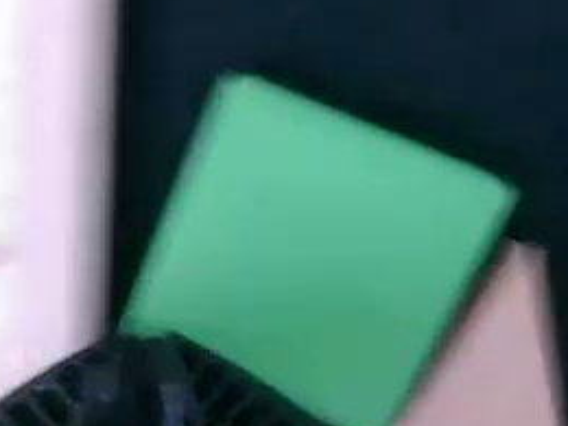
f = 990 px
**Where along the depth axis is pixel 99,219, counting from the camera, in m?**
0.123

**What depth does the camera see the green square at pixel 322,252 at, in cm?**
11.8

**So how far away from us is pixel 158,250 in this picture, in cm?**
12.0

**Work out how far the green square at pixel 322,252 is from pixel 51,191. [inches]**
1.4

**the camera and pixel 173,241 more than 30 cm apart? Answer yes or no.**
No.

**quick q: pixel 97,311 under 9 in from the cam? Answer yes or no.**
Yes.

